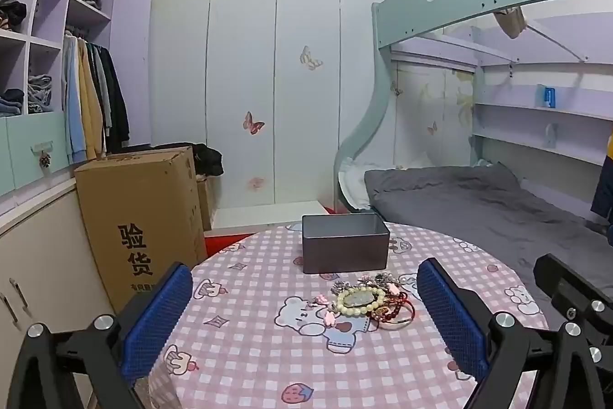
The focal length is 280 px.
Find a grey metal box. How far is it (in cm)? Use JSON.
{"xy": [337, 242], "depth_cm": 42.9}
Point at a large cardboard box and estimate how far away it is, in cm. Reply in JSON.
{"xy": [139, 201], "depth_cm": 85.9}
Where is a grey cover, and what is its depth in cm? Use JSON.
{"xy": [476, 205], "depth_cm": 120.3}
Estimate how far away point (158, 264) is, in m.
0.932
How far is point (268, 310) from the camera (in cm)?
35.4
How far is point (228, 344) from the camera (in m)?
0.286
